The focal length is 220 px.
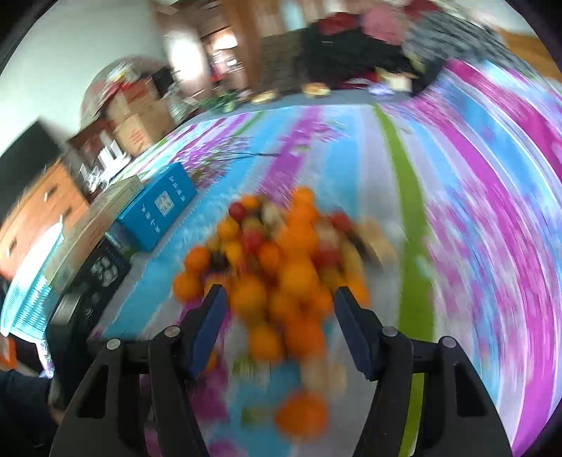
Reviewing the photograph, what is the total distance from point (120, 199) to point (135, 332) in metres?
0.216

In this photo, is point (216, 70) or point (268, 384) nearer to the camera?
point (268, 384)

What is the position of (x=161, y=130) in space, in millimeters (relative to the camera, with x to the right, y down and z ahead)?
(-1002, -867, 1468)

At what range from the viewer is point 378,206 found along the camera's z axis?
0.956ft

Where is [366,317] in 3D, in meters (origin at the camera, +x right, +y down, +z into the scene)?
(0.037, 0.036, 0.083)

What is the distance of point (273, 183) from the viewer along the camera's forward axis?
0.395 meters

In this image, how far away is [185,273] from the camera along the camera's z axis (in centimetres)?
25.2

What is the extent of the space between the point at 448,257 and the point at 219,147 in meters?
0.631

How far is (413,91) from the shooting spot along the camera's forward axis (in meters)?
0.653

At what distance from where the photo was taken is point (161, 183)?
0.351m

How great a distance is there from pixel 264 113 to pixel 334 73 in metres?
0.745

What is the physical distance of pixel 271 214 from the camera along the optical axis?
0.933ft

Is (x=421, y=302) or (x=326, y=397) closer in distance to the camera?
(x=326, y=397)

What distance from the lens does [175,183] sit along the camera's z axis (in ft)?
1.257

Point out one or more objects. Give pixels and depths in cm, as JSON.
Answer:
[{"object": "blue box", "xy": [157, 207], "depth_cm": 34.6}, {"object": "dark box", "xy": [101, 267], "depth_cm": 25.5}]

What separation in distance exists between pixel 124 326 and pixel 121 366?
0.881 ft

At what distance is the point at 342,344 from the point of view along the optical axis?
18.2 centimetres

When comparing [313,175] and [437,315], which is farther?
[313,175]
